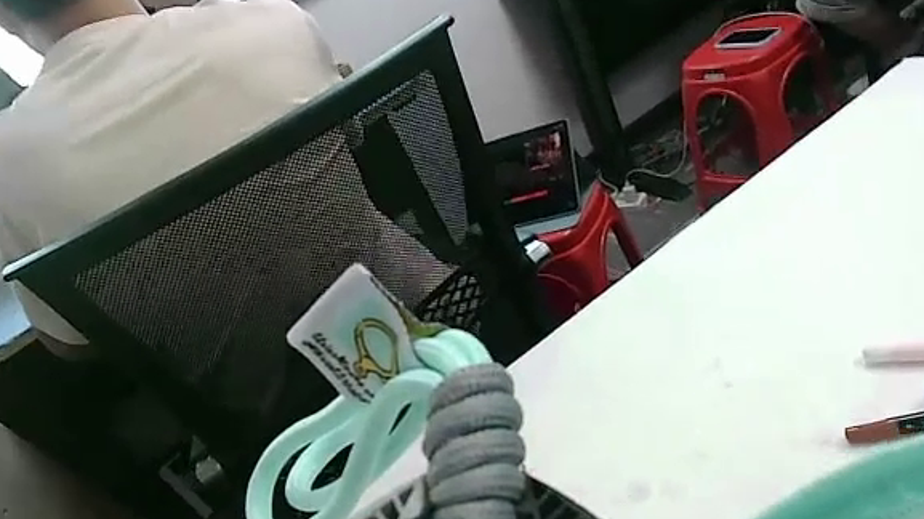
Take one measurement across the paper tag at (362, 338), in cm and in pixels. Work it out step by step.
Physical size ≈ 2.3 cm
Edge pixels: (319, 299), (399, 371)
Apparent size = sqrt((399 - 319)^2 + (371 - 299)^2) = 108 px
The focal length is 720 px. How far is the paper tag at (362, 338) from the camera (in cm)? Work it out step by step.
Distance from the camera = focal length * physical size / apparent size = 720 * 2.3 / 108 = 15.3 cm
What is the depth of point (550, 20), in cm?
230.1
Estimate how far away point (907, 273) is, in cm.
48.8
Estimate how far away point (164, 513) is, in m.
1.741
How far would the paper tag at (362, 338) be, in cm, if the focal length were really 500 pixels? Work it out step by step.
Distance from the camera = focal length * physical size / apparent size = 500 * 2.3 / 108 = 10.6 cm
